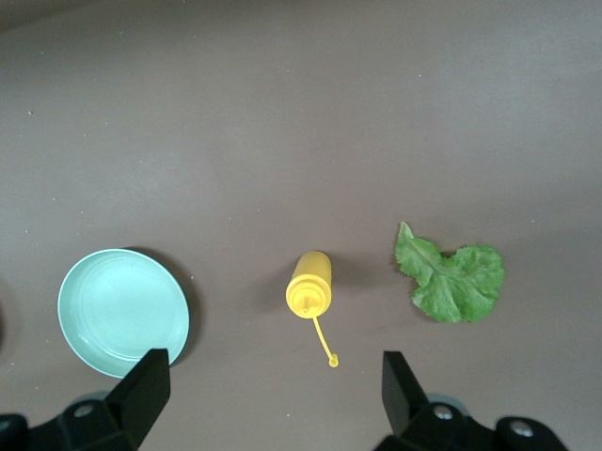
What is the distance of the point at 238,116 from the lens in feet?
1.628

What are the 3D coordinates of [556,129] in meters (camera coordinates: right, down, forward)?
(0.326, -0.127, 0.465)

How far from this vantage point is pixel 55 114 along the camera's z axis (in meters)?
0.518

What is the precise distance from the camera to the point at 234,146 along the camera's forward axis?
50.2cm

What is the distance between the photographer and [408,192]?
49.2cm

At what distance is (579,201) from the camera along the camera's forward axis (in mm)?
475

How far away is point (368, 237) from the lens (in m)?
0.505

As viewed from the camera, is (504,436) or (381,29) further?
(381,29)

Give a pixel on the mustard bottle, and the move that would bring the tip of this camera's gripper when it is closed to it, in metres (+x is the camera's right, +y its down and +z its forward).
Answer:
[308,284], offset (0.017, -0.002, 0.206)

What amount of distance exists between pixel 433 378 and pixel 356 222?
0.840 ft

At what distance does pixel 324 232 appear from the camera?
509 millimetres

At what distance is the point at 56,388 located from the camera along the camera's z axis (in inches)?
22.92

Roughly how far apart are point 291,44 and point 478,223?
346 millimetres

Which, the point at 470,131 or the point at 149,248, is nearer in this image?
the point at 470,131

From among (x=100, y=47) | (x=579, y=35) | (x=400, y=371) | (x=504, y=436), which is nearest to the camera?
(x=504, y=436)

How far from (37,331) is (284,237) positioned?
426 mm

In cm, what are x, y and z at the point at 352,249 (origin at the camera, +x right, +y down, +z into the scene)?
(6.8, 3.1, 51.0)

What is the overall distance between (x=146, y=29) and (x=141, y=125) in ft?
0.420
